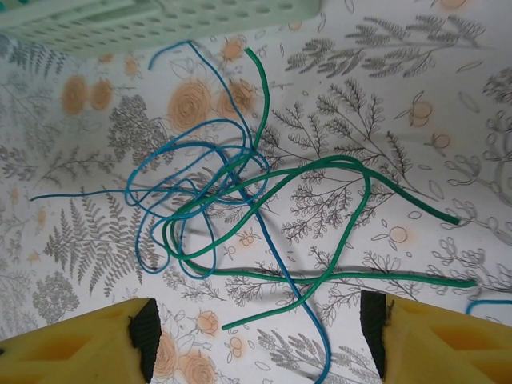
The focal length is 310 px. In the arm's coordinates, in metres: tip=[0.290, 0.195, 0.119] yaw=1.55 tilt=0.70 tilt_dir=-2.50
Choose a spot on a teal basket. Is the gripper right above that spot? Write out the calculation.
Teal basket: pixel (75, 27)
Going straight down, the gripper lands at: (338, 266)
Offset right in the image ≈ -0.171 m
Offset up in the image ≈ 0.170 m
Image right, in the arm's axes = (cos(yaw), sin(yaw)) = (cos(1.55), sin(1.55)) = (0.021, 1.000)
Image up, in the arm's axes = (-sin(yaw), cos(yaw)) = (-1.000, 0.021)
Move = offset right × image right + offset up × image up = -0.171 × (0.021, 1.000) + 0.170 × (-1.000, 0.021) = (-0.174, -0.167) m
Target = tip + move = (0.290, 0.195) + (-0.174, -0.167) = (0.116, 0.028) m
Length of the move = √((-0.174)² + (-0.167)²) = 0.241 m
Lined up (within 0.02 m)? 0.241 ≥ 0.02, so no
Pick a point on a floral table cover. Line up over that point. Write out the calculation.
Floral table cover: pixel (397, 84)
Going straight down, the gripper lands at: (338, 266)
Offset right in the image ≈ 0.037 m
Offset up in the image ≈ 0.103 m
Image right, in the arm's axes = (cos(yaw), sin(yaw)) = (cos(1.55), sin(1.55)) = (0.021, 1.000)
Image up, in the arm's axes = (-sin(yaw), cos(yaw)) = (-1.000, 0.021)
Move = offset right × image right + offset up × image up = 0.037 × (0.021, 1.000) + 0.103 × (-1.000, 0.021) = (-0.102, 0.039) m
Target = tip + move = (0.290, 0.195) + (-0.102, 0.039) = (0.188, 0.234) m
Length of the move = √((-0.102)² + 0.039²) = 0.109 m
Lined up to begin with (within 0.02 m)? 0.109 ≥ 0.02, so no
